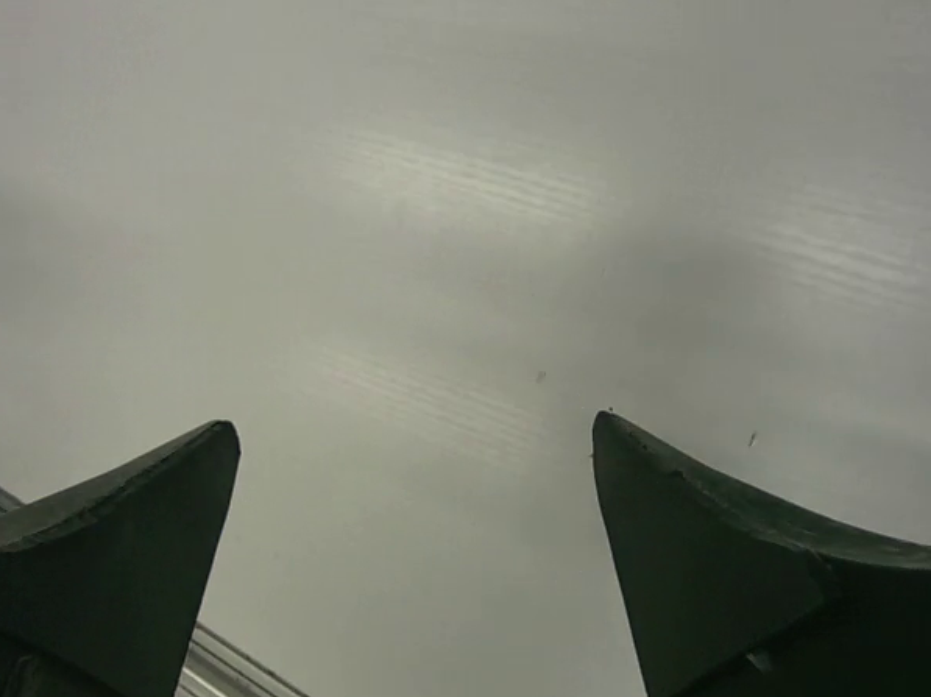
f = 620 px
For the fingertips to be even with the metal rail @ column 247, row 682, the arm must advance 9 millimeters.
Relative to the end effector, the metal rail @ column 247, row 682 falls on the left.
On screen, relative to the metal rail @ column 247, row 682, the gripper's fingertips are higher.
